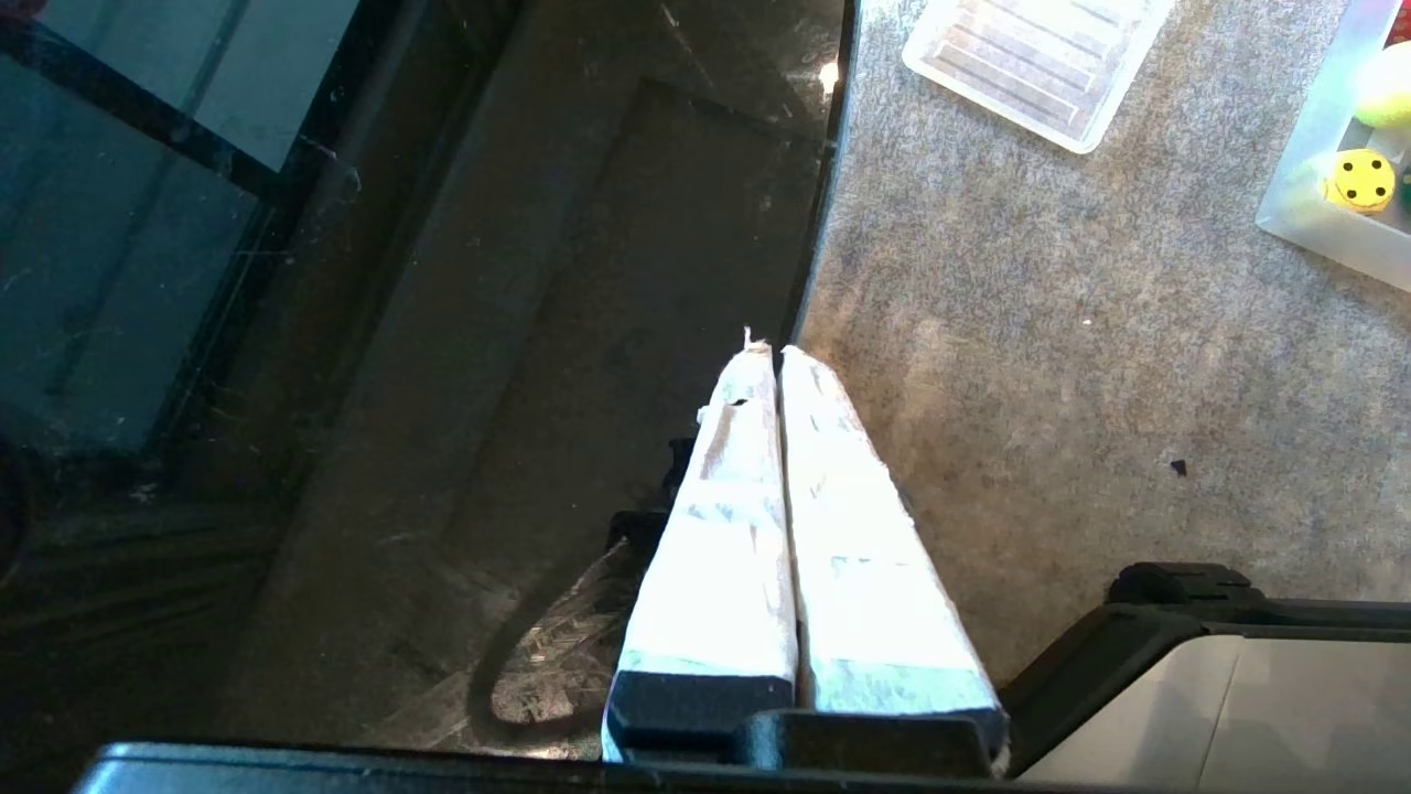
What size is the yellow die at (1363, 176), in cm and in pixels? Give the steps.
Physical span ≈ 4.9 cm
Edge pixels: (1351, 208), (1374, 150)
Span in pixels = √((1374 - 1351)² + (208 - 150)²) = 62 px
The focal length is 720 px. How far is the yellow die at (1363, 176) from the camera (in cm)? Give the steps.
Depth = focal length · physical span / span in pixels = 720 · 4.9 / 62 = 56.9 cm
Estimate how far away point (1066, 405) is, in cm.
60.1
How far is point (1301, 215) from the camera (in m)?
0.570
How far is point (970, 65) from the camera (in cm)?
62.3
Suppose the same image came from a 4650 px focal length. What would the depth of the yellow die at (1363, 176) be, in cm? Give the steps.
Depth = focal length · physical span / span in pixels = 4650 · 4.9 / 62 = 367.5 cm
